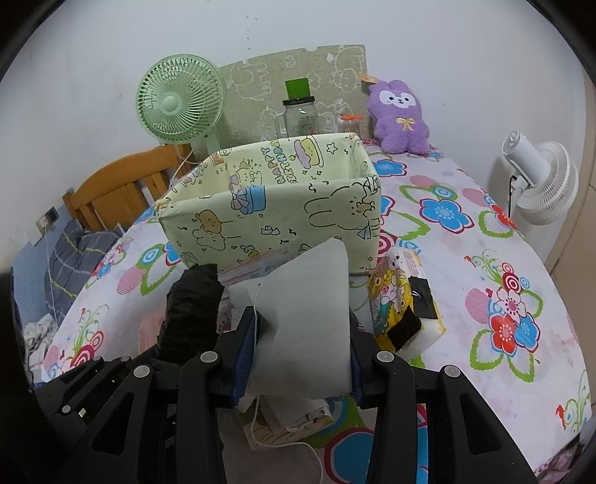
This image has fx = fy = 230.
Prompt: Less than 60 cm between the lens and the spot at pixel column 165, row 103?
Response: yep

Prompt: Where along the depth axis is the spot at pixel column 394, row 373, counting from the camera in cm? No need to be exact.
Response: 6

Prompt: Estimate the distance that separates the spot at pixel column 217, row 299 and the spot at pixel column 136, row 251. [cm] No need to be exact.
Response: 28

Prompt: At what distance from the camera does the spot at pixel column 136, row 251 appear in cm? No need to be exact.
Response: 32

